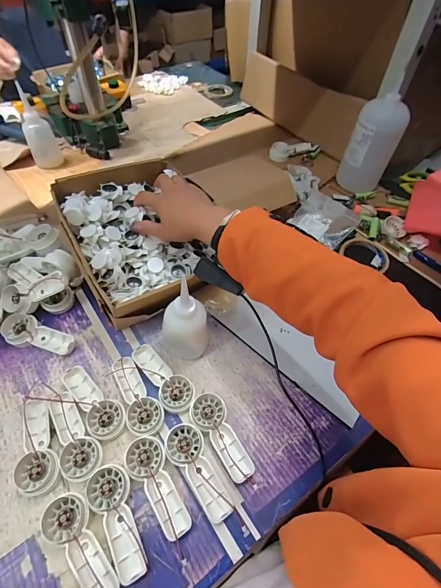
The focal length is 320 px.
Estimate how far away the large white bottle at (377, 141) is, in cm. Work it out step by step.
Opposite edges: (404, 74), (346, 190)
True span ≈ 27.4 cm
Span in the image = √((404 - 346)² + (190 - 74)²) = 130 px
Distance from the camera = focal length · true span / span in the image = 320 · 27.4 / 130 = 67.4 cm
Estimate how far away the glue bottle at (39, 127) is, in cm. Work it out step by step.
Opposite edges: (16, 79), (53, 168)
True span ≈ 21.4 cm
Span in the image = √((53 - 16)² + (168 - 79)²) = 96 px
Distance from the camera = focal length · true span / span in the image = 320 · 21.4 / 96 = 71.3 cm
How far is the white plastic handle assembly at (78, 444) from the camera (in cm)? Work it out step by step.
Opposite edges: (67, 392), (84, 481)
True span ≈ 11.2 cm
Span in the image = √((84 - 67)² + (481 - 392)²) = 91 px
Distance from the camera = focal length · true span / span in the image = 320 · 11.2 / 91 = 39.4 cm
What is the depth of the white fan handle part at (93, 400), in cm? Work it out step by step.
Opposite edges: (77, 365), (115, 438)
True span ≈ 10.9 cm
Span in the image = √((115 - 77)² + (438 - 365)²) = 82 px
Distance from the camera = focal length · true span / span in the image = 320 · 10.9 / 82 = 42.5 cm
